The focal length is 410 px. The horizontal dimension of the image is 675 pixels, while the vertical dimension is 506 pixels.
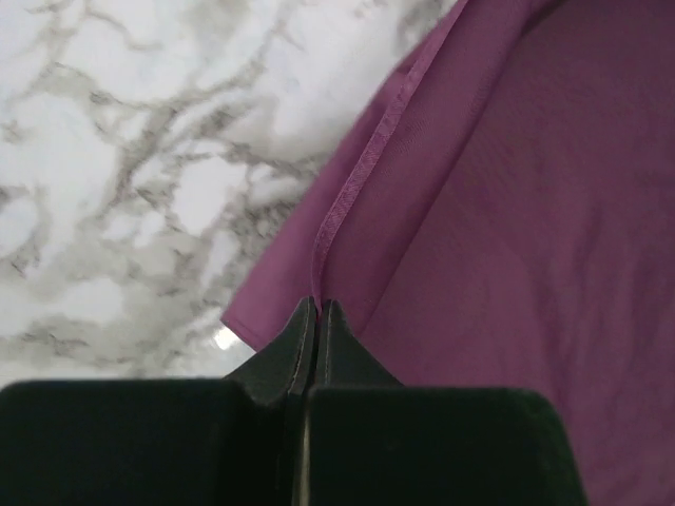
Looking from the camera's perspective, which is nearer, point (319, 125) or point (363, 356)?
point (363, 356)

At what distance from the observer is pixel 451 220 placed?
0.884 ft

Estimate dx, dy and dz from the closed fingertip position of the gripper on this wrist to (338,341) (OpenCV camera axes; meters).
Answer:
(0.006, 0.002, -0.047)

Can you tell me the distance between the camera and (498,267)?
10.68 inches

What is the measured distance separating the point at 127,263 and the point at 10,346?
9.2 centimetres

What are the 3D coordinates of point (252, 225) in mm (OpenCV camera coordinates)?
(-58, -22, 273)

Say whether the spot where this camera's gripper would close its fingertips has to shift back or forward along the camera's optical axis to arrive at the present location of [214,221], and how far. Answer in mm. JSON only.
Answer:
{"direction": "forward", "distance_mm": 123}

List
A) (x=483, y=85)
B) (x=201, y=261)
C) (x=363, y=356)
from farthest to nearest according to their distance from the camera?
(x=201, y=261) → (x=483, y=85) → (x=363, y=356)

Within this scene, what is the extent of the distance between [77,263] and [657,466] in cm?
40.6

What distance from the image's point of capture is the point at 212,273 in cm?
27.1

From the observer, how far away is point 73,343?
266mm

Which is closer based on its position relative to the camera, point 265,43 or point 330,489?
point 330,489

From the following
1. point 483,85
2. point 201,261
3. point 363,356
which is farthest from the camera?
point 201,261

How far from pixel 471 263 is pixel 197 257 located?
180mm

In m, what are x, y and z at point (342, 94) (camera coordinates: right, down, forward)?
(0.001, -0.110, 0.278)

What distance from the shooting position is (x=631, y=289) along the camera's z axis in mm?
279

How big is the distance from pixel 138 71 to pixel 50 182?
9.5 centimetres

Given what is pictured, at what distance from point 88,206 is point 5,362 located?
0.372 feet

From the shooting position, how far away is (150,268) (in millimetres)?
269

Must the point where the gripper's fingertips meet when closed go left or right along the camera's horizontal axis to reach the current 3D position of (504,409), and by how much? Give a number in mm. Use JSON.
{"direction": "right", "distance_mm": 19}

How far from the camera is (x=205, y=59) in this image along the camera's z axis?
27.6cm

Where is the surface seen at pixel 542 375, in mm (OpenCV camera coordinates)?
(136, 79, 275)

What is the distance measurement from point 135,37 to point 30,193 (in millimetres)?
125

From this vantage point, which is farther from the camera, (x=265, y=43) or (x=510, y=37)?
(x=265, y=43)

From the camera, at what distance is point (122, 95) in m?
0.27

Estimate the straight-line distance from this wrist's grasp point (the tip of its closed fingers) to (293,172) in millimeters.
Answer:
149

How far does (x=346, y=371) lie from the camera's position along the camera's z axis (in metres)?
0.08
